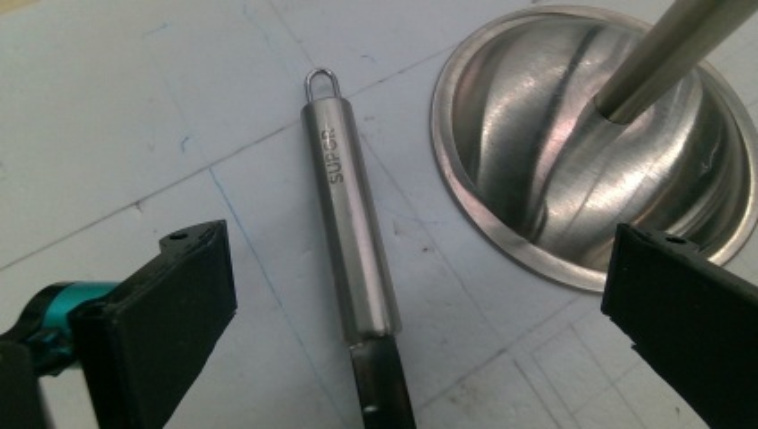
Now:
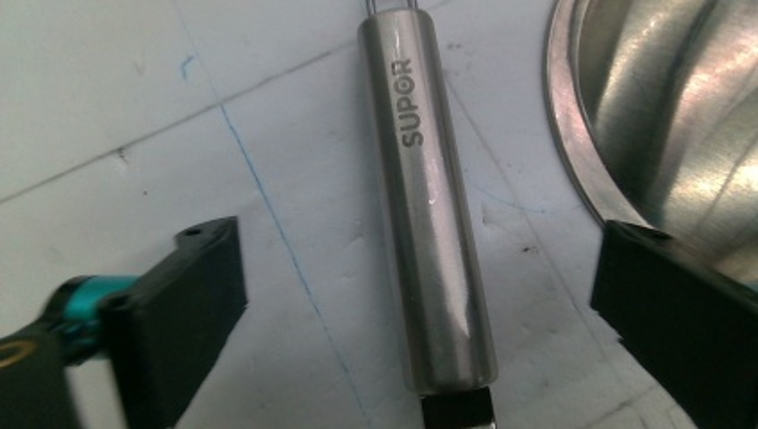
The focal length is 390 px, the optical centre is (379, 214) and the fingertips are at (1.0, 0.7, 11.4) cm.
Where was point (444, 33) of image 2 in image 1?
[361, 110]
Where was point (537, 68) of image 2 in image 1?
[426, 129]
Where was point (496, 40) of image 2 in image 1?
[397, 112]
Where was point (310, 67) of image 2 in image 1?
[270, 138]
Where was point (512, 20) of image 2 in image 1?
[408, 100]
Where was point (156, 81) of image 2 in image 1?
[163, 155]
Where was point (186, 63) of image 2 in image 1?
[184, 141]
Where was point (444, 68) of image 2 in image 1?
[361, 133]
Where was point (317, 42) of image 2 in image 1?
[275, 121]
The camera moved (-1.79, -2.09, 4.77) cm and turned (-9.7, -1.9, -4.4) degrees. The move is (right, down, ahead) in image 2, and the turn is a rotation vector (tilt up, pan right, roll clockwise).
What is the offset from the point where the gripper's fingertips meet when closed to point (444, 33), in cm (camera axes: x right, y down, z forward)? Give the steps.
Match in image 1: (361, 110)
Lens distortion: small
With the camera's turn undone = (361, 110) rotated by (9.7, 1.9, 4.4) degrees = (384, 35)
Disparity in x = 384 - 444 = -60 px
Pixels from centre = 384 - 379 = 5 px
Depth = (focal length * move right - pixels from centre * move ahead) / disparity = (390 * (-1.79) - 5 * 4.77) / (-60) = (-698.1 - 23.85) / (-60) = -721.95 / (-60) = 12.0 cm
Right of the camera = (x - centre x) * depth / focal length = (444 - 379) * 12.0 / 390 = 2.0 cm
Down from the camera = (y - centre y) * depth / focal length = (33 - 214) * 12.0 / 390 = -5.6 cm
From the fingertips = (right, down, depth) - fingertips = (2.0, -5.6, 12.0) - (1.0, 0.7, 11.4) = (1.0, -6.3, 0.6) cm
If I closed now, would that point be between the fingertips? no
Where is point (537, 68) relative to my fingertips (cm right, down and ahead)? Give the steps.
Match in image 1: (426, 129)
Lens distortion: small
With the camera's turn undone = (426, 129) rotated by (9.7, 1.9, 4.4) degrees = (451, 61)
Disparity in x = 451 - 537 = -86 px
Pixels from centre = 451 - 379 = 72 px
Depth = (focal length * move right - pixels from centre * move ahead) / disparity = (390 * (-1.79) - 72 * 4.77) / (-86) = (-698.1 - 343.44) / (-86) = -1041.54 / (-86) = 12.1 cm
Right of the camera = (x - centre x) * depth / focal length = (537 - 379) * 12.1 / 390 = 4.9 cm
Down from the camera = (y - centre y) * depth / focal length = (68 - 214) * 12.1 / 390 = -4.5 cm
From the fingertips = (right, down, depth) - fingertips = (4.9, -4.5, 12.1) - (1.0, 0.7, 11.4) = (3.9, -5.2, 0.7) cm
If I closed now, would that point be between the fingertips? no
